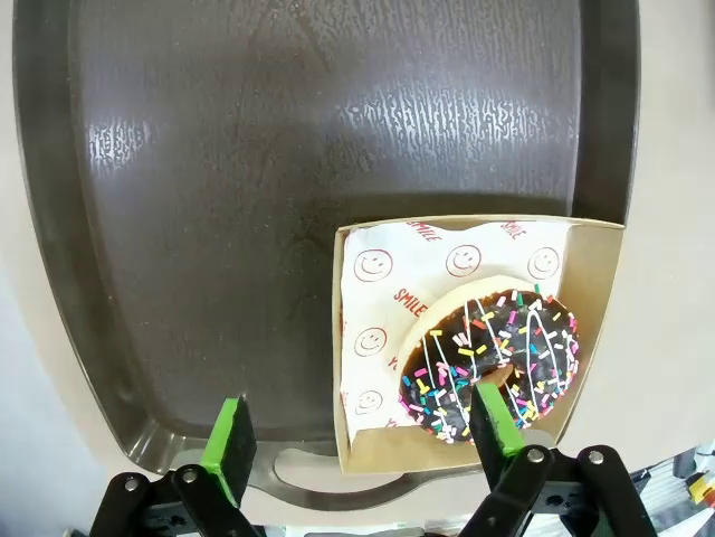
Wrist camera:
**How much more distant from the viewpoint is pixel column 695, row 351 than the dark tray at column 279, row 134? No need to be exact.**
7 centimeters

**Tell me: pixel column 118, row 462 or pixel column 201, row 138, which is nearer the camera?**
pixel column 201, row 138

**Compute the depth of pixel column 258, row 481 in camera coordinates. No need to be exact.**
23 centimeters

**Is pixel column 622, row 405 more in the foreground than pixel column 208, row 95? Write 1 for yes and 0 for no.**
0

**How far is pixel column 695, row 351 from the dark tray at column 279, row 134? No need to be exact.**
34 centimeters

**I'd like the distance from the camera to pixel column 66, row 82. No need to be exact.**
14 centimeters

